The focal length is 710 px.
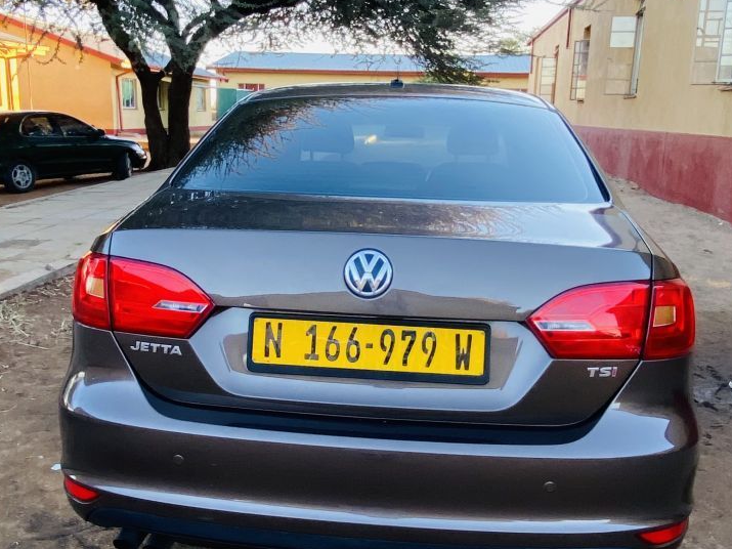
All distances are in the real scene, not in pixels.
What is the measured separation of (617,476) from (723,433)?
2.08 m

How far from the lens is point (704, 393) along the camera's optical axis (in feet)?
12.8

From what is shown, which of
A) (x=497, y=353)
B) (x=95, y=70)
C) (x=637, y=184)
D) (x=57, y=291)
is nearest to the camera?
(x=497, y=353)

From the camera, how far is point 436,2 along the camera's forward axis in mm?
13241

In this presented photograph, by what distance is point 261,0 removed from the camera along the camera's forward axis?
46.9 feet

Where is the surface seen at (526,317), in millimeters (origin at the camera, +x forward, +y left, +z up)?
(1721, -386, -102)

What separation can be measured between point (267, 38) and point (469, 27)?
4257 mm

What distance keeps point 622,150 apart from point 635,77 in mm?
1736

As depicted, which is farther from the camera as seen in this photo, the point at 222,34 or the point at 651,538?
the point at 222,34

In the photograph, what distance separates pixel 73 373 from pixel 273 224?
0.70 m

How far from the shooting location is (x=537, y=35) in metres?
31.5

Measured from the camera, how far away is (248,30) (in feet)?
46.3

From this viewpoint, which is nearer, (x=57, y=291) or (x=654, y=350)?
(x=654, y=350)

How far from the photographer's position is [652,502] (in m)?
1.76

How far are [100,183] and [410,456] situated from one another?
13358 mm

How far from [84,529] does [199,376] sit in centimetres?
117

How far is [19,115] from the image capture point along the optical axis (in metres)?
12.7

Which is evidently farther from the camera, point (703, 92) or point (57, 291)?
point (703, 92)

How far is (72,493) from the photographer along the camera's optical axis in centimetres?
193

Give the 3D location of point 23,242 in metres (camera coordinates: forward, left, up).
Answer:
(7.43, 3.61, 0.34)

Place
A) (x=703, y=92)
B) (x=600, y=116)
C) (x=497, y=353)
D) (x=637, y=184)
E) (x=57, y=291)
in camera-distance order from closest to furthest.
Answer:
(x=497, y=353) < (x=57, y=291) < (x=703, y=92) < (x=637, y=184) < (x=600, y=116)

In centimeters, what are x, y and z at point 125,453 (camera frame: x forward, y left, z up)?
(182, 61, -46)

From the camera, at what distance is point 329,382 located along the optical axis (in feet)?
5.75
